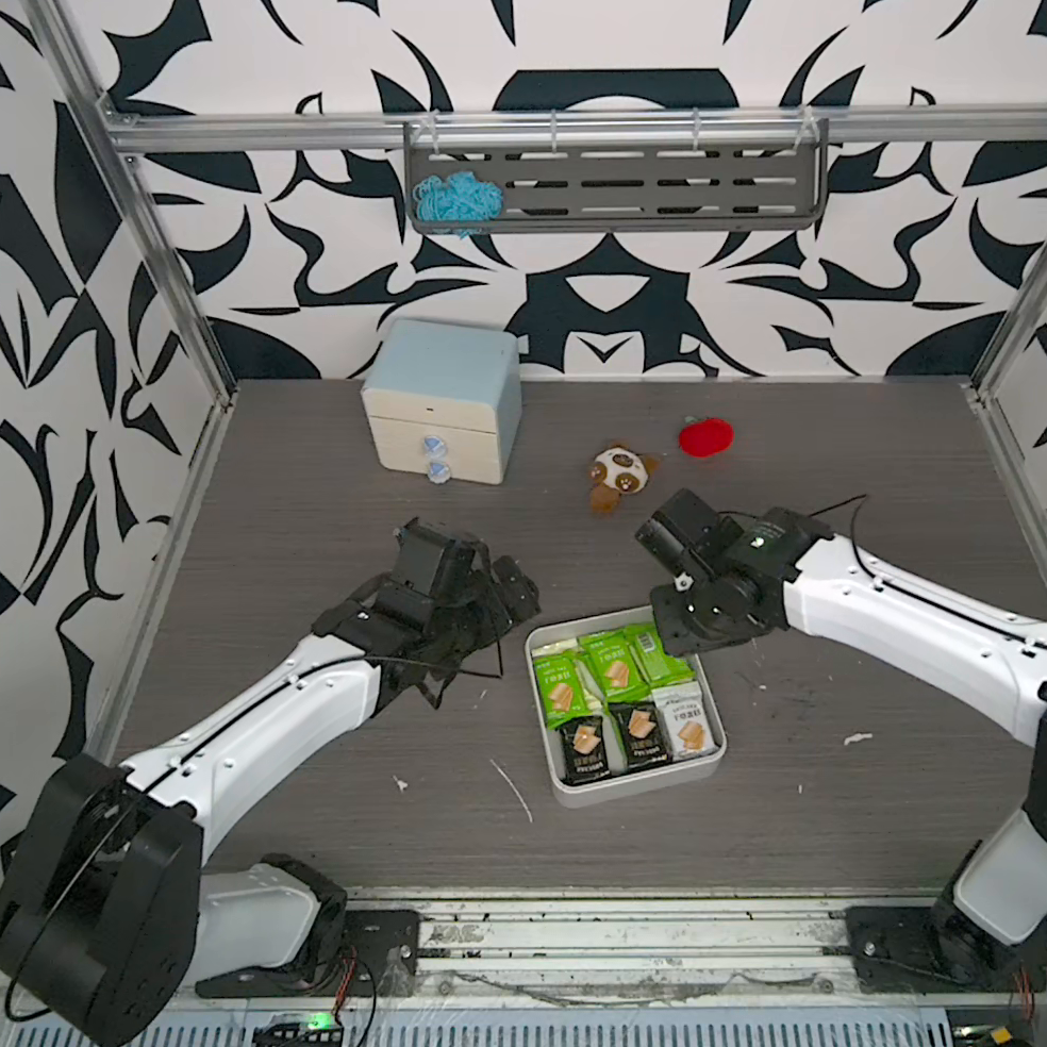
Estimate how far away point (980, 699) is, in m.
0.496
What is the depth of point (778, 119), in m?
0.947
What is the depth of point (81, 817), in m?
0.445
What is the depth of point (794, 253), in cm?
110.5
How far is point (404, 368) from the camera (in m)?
1.020
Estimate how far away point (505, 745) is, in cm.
88.6
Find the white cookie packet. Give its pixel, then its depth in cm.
(681, 710), 87.2 cm
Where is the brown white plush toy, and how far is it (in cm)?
(617, 469), 108.1 cm
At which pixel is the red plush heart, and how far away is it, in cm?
(703, 438), 114.1 cm
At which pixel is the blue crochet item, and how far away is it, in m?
(466, 203), 0.920 m
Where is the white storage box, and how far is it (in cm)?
(565, 792), 80.5 cm
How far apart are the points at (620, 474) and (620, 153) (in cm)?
40.0
